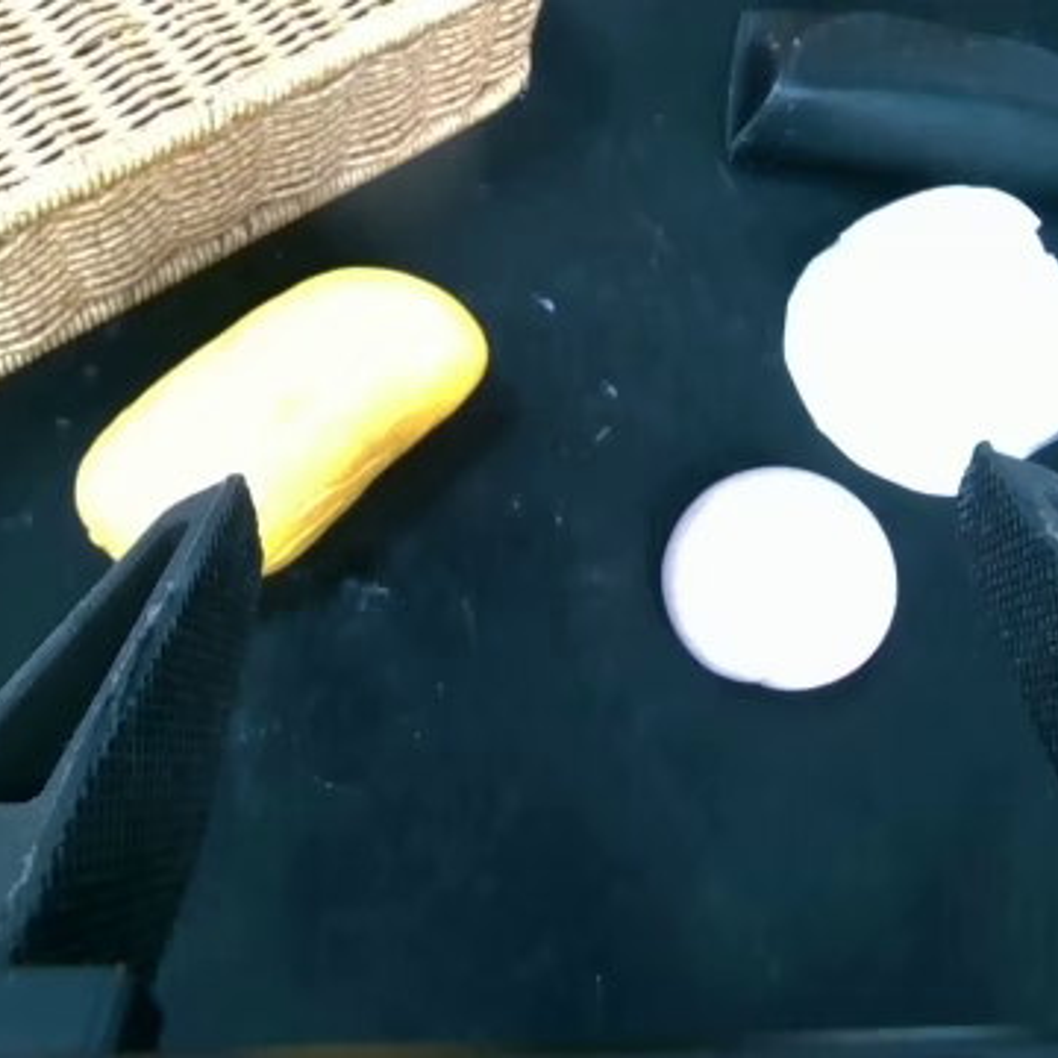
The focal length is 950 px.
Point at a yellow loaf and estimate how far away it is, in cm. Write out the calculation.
Position in the image: (345, 368)
Opposite edges: (209, 344), (348, 503)
Span in pixels = √((348 - 209)² + (503 - 344)²) = 211 px
Physical span ≈ 5.5 cm
Depth = focal length × physical span / span in pixels = 950 × 5.5 / 211 = 24.8 cm
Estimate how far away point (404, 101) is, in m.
0.298
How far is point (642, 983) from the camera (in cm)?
26.8
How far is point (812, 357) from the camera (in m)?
0.329
